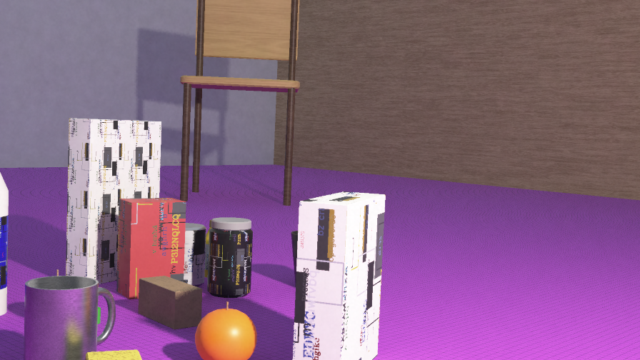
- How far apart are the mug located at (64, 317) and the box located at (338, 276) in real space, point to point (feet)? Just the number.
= 1.0
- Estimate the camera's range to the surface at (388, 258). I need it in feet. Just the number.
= 6.1
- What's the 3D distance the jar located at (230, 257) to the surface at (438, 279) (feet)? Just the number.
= 1.6
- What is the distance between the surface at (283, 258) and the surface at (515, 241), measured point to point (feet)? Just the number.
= 2.5
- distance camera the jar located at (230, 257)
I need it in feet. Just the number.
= 4.5
